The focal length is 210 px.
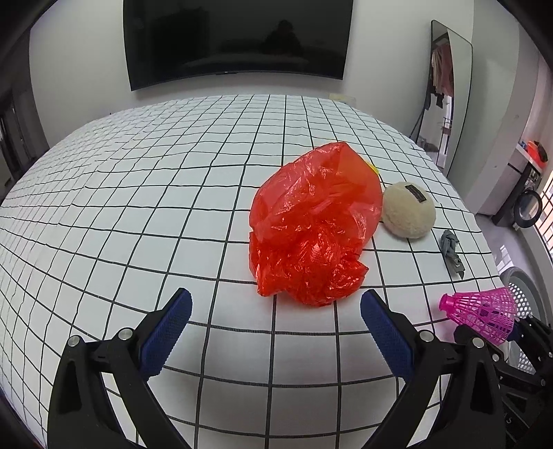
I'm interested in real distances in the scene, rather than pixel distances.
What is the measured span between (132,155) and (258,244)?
12.64 inches

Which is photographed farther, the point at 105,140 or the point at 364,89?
the point at 364,89

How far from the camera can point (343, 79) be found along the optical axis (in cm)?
104.1

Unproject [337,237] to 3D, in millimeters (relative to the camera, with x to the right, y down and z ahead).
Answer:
(40, 4, 134)

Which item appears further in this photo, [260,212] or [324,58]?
[324,58]

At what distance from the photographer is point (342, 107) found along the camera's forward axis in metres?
0.492

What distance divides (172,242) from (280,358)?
0.138 metres

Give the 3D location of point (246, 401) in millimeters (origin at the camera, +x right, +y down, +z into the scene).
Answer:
(-19, 110, 103)

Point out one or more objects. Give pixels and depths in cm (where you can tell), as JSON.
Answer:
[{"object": "crumpled red plastic bag", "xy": [311, 225], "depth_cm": 12.1}, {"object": "TV", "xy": [238, 38]}]

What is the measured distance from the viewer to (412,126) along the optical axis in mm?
1204

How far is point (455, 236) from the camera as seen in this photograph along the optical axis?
19.1 centimetres

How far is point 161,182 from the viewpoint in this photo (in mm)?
240

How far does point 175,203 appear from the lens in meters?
0.215

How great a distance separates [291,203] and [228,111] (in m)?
0.413

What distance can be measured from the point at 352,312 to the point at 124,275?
0.651 ft

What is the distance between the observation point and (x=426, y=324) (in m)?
0.137

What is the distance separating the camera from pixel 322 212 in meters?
0.121

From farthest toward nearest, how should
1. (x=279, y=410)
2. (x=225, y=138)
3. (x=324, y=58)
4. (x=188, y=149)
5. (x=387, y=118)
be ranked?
(x=387, y=118) > (x=324, y=58) > (x=225, y=138) > (x=188, y=149) > (x=279, y=410)
